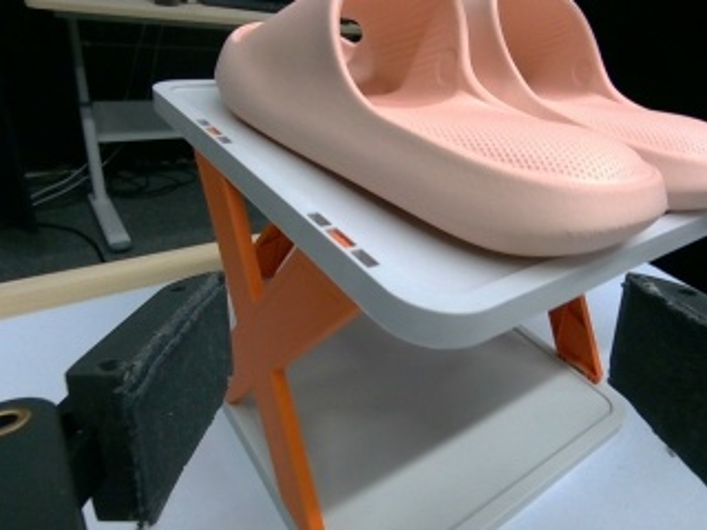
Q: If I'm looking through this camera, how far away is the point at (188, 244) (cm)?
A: Around 172.8cm
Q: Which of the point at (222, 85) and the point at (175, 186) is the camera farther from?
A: The point at (175, 186)
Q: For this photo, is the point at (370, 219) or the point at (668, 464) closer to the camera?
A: The point at (370, 219)
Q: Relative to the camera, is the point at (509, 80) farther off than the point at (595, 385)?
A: Nope
